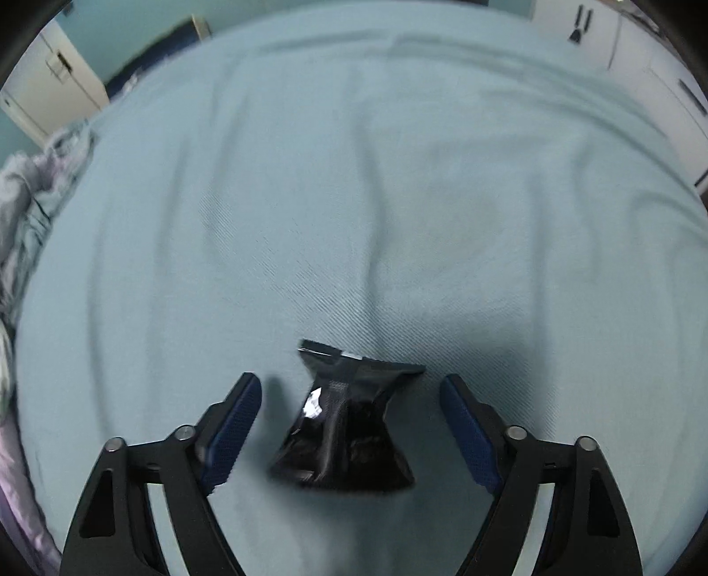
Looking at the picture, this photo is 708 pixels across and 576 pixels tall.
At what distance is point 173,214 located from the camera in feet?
0.53

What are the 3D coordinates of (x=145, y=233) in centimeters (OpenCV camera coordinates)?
(-15.4, -4.3, 15.9)

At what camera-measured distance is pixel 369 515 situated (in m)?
0.10

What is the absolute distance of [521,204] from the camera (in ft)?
0.44

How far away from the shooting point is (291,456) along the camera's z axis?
0.278 feet

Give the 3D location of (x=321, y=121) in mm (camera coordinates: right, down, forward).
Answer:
(-22, -119, 170)

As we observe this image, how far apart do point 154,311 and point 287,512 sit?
0.455 ft

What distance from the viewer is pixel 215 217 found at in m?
0.15

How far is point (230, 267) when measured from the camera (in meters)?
0.14

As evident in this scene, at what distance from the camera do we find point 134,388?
0.12m

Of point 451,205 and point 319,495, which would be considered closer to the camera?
point 319,495

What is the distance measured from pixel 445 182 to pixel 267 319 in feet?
0.40

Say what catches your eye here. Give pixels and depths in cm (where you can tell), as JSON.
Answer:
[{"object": "crumpled grey blanket", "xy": [26, 195]}, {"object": "black snack packet", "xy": [345, 426], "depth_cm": 8.5}]

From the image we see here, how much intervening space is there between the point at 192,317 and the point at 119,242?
0.12 metres

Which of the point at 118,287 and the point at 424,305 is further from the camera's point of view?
the point at 118,287

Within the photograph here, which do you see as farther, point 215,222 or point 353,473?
point 215,222

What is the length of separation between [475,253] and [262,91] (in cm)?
22.9

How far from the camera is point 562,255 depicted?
0.404 feet
